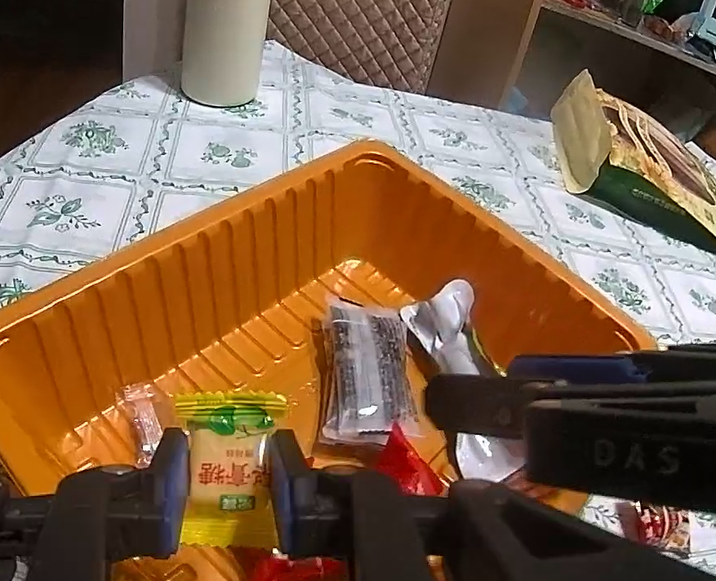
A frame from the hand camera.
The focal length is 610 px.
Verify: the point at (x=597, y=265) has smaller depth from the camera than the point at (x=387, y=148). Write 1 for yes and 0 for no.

0

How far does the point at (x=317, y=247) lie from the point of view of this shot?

347 mm.

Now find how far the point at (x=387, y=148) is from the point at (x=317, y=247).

74 mm.

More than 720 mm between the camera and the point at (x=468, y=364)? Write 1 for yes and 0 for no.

0

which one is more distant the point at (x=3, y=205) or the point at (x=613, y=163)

The point at (x=613, y=163).

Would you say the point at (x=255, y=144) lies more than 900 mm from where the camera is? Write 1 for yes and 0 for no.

0

